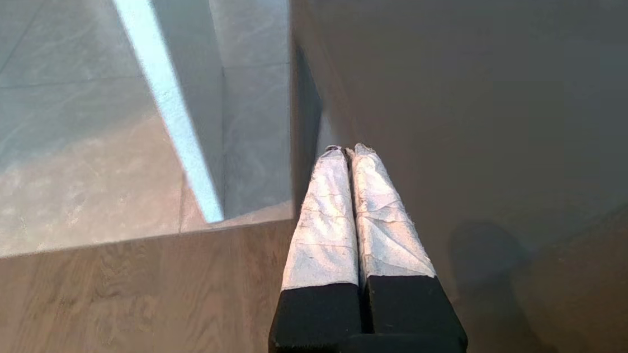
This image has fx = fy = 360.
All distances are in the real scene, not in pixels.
The segment joining the spot at [228, 310] and the spot at [89, 323] has a length of 27.8 centimetres.
The distance between the lens and the spot at [228, 310] is 75.2 centimetres.
Measured from the camera, the spot at [82, 34] is 138.3 centimetres away.
The depth of the spot at [270, 86] is 121.8 centimetres.
Taking depth into account, the spot at [79, 150] and the spot at [200, 133] are 53.4 centimetres apart.
The distance between the lens and the spot at [89, 323] is 72.4 centimetres.
